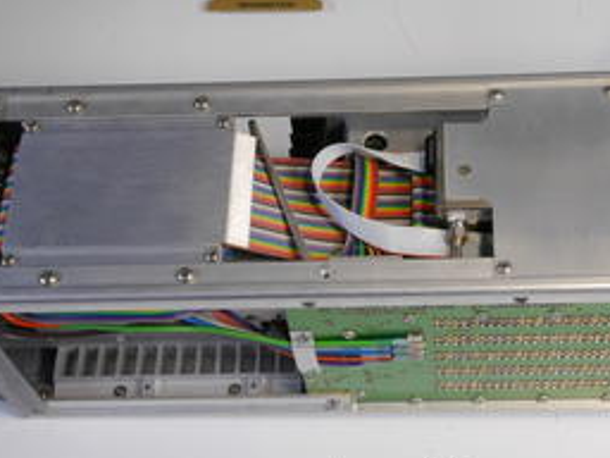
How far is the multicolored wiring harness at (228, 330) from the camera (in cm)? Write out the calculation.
Edge pixels: (0, 315), (395, 359)
True span ≈ 17.9 cm
Apparent span = sqrt((395 - 0)^2 + (359 - 315)^2) = 397 px
Focal length ≈ 1160 px
Depth = focal length * true span / apparent span = 1160 * 17.9 / 397 = 52.3 cm
